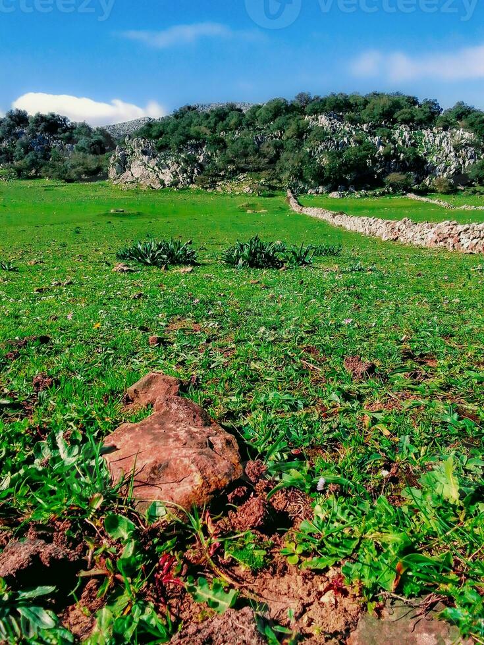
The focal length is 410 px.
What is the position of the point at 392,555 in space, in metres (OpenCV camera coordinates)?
(0.82, 1.27, 2.23)

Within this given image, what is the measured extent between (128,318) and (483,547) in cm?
543

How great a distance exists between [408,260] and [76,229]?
19.1 m

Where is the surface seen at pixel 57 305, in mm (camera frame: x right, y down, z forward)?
(-3382, -320, 7512)

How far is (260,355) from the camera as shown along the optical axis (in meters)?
4.98

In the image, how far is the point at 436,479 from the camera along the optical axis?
2762mm

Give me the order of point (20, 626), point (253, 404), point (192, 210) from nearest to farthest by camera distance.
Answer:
point (20, 626) → point (253, 404) → point (192, 210)

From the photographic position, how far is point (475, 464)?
9.66 feet

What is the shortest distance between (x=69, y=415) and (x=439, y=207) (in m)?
48.2

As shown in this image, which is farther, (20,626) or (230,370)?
(230,370)

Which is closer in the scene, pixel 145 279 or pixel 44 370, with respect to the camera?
pixel 44 370

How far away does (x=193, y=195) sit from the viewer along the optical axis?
63.9 meters

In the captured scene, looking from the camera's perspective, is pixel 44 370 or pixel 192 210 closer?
pixel 44 370

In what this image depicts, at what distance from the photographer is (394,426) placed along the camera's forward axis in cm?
350

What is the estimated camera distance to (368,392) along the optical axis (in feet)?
13.5

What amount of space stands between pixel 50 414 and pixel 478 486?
3.39m

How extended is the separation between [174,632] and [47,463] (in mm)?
1478

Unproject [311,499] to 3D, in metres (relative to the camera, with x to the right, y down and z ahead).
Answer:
(0.47, 1.20, 2.77)

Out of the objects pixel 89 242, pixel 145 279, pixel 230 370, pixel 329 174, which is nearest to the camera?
pixel 230 370

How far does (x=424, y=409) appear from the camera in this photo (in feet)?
12.4

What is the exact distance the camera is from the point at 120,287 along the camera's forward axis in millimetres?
9141

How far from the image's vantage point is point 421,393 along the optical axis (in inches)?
159

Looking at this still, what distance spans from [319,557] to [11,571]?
162cm
